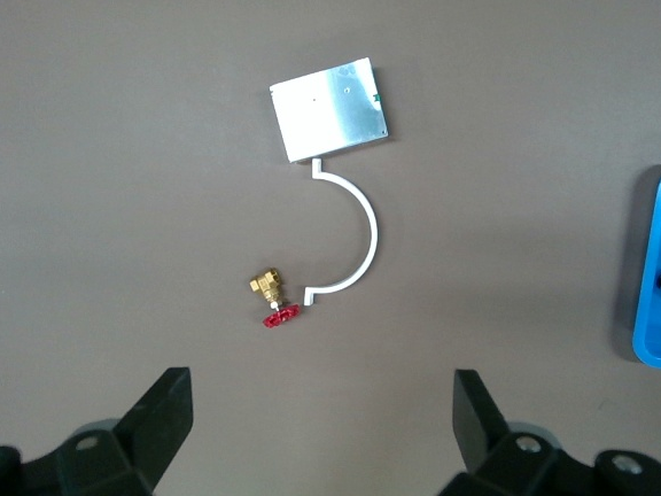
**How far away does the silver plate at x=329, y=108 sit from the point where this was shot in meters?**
Approximately 0.557 meters.

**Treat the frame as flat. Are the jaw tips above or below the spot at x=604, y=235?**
The jaw tips appear below the spot at x=604, y=235 in the frame.

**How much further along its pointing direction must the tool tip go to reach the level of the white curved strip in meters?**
0.428 meters ahead.

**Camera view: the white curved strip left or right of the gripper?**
Looks like left.

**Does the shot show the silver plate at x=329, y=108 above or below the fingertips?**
The silver plate at x=329, y=108 appears above the fingertips in the shot.

